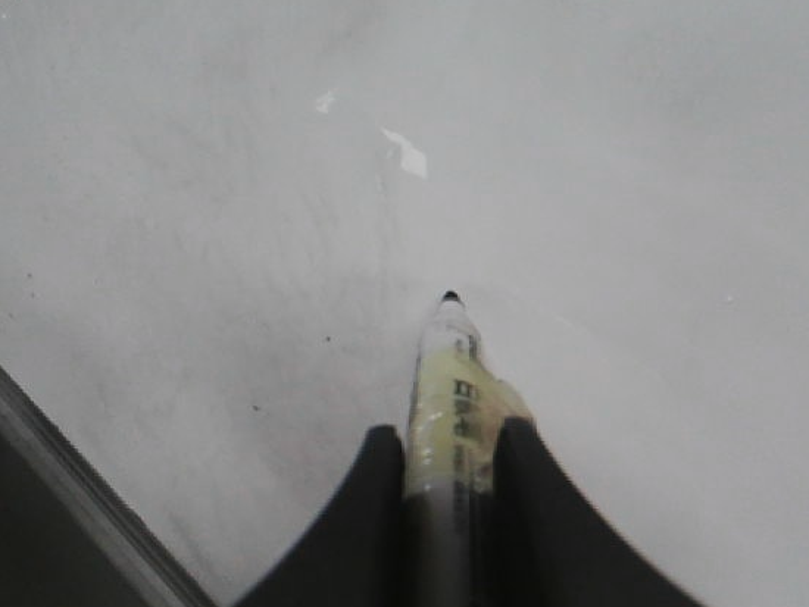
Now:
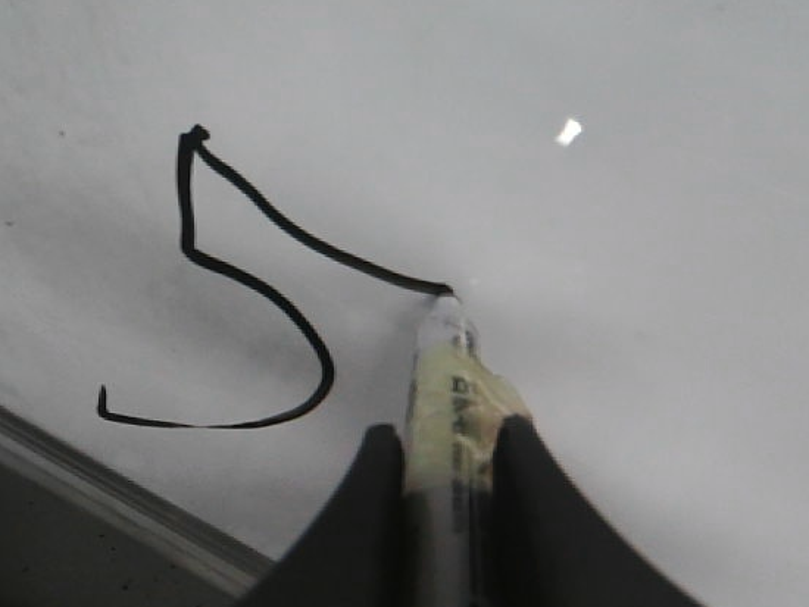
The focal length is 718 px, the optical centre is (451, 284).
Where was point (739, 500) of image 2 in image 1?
out of view
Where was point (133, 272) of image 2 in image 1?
hidden
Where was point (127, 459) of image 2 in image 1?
out of view
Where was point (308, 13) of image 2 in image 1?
[583, 275]
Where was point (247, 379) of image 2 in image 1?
out of view
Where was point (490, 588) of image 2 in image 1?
on the gripper
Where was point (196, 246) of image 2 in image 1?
hidden
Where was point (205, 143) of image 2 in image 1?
hidden
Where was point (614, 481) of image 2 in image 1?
out of view
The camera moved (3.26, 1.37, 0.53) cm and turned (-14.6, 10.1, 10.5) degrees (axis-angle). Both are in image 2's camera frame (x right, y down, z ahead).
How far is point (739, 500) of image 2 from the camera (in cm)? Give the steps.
Match in image 1: out of view, so can't triangulate
Depth ≈ 20.1 cm
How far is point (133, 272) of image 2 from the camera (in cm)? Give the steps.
Match in image 1: hidden, so can't triangulate
Depth ≈ 22.2 cm
